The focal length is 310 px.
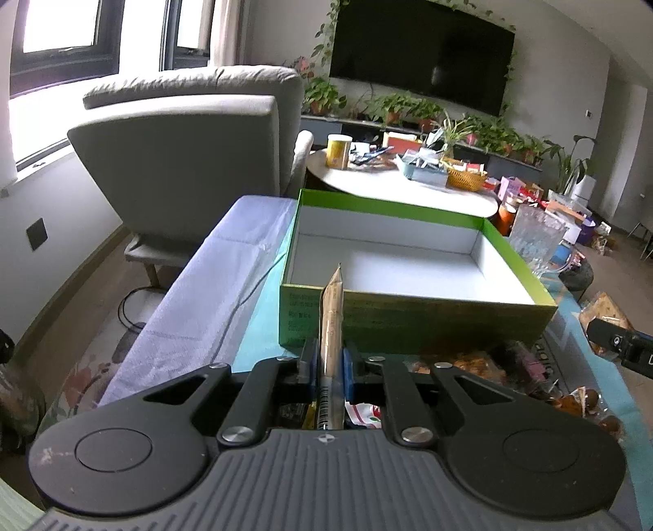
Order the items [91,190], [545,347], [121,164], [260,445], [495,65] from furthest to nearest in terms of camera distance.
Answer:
1. [495,65]
2. [91,190]
3. [121,164]
4. [545,347]
5. [260,445]

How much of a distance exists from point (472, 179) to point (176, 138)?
3.416ft

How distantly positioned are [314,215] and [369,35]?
2.501 m

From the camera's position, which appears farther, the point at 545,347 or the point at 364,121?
the point at 364,121

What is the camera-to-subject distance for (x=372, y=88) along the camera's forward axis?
7.599 ft

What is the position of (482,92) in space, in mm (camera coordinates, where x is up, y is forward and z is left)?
(1670, 2188, -1450)

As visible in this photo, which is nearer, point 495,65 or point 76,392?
point 76,392

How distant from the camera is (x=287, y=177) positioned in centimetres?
84.3

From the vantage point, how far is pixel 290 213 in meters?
0.492

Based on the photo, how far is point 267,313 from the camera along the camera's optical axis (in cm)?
30.4

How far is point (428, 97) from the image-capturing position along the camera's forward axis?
230.3cm

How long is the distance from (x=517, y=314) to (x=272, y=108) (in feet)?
1.814

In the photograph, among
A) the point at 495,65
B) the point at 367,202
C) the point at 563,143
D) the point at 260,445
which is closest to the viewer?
the point at 260,445

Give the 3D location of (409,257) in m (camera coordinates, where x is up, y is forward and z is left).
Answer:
(0.022, 0.424, -0.119)

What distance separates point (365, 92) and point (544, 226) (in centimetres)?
249.8

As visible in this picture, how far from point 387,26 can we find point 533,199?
2005mm

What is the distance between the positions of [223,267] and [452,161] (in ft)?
3.692

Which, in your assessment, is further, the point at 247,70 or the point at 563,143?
the point at 563,143

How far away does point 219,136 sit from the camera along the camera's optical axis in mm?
570

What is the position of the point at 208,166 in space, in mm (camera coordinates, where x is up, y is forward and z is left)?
(252, 650, 274)

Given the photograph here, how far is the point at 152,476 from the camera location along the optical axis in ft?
0.134

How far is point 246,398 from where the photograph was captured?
76mm

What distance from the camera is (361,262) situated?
39.8 cm
